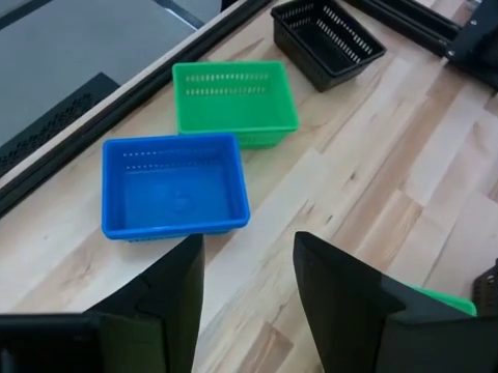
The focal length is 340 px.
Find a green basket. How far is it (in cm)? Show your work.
Position in the image: (233, 98)
Edge pixels: (176, 106), (292, 103)
Size in pixels = sqrt((292 - 176)^2 + (106 - 103)^2) = 116 px
Real size ≈ 16.8 cm
Depth = focal length * real size / size in pixels = 340 * 16.8 / 116 = 49.2 cm
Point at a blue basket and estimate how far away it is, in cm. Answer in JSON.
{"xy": [174, 192], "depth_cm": 43.0}
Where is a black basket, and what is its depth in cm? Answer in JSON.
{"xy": [324, 40], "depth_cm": 56.9}
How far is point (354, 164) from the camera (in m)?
0.492
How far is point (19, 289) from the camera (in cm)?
37.6
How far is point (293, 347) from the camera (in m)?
0.377
